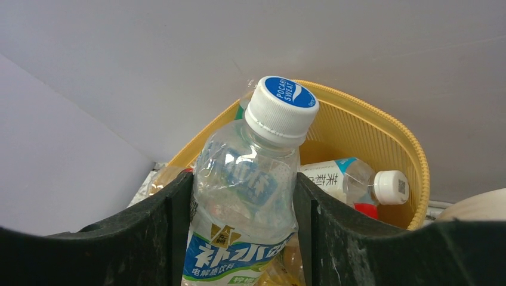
Along the camera's axes (x right, y down, z forward), how many inches is the blue label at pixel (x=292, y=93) from the gripper's fingertips in x, in y, and in z? Make each value positive if it lies on that axis's positive side of the fingertips.
(1.0, -1.7, -0.8)
